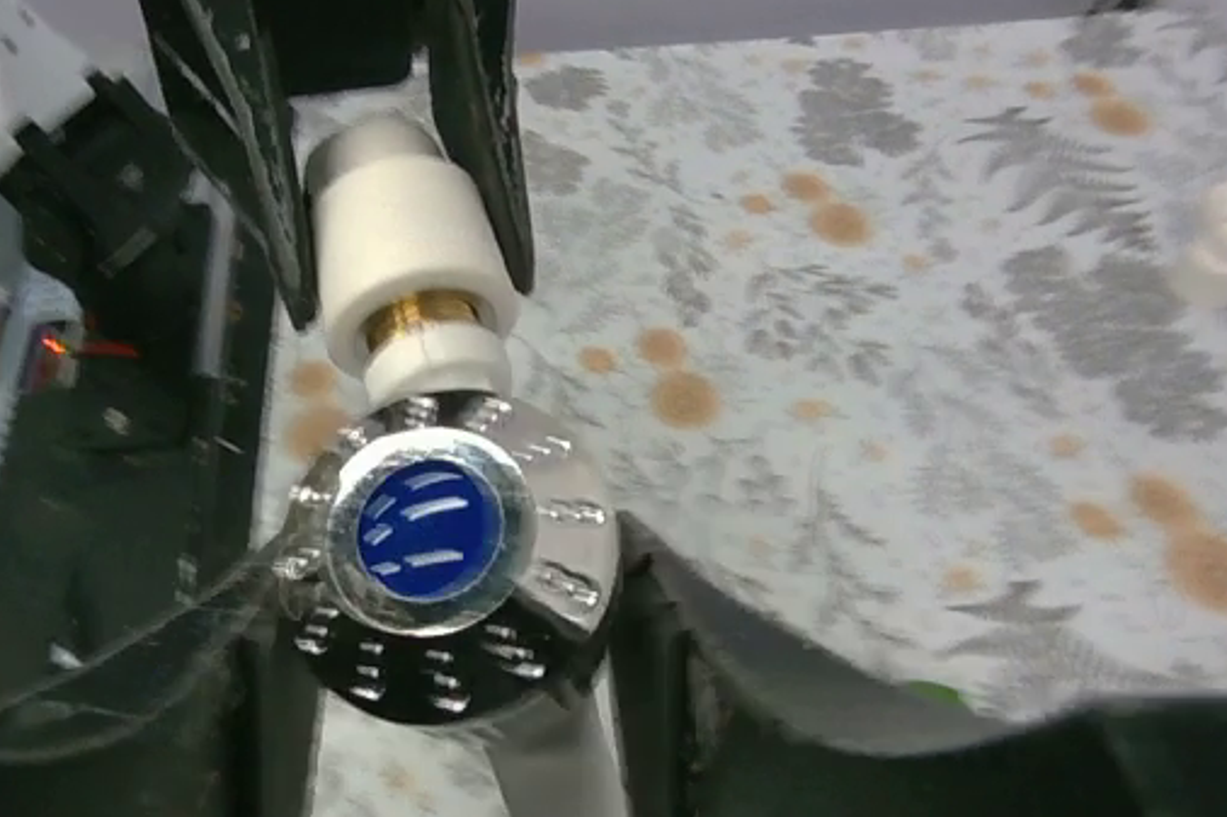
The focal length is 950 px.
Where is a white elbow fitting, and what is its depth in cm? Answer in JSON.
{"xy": [420, 306], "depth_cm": 17.1}
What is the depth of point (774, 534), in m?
0.47
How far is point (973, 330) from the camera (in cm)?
54.6
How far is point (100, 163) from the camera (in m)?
0.46
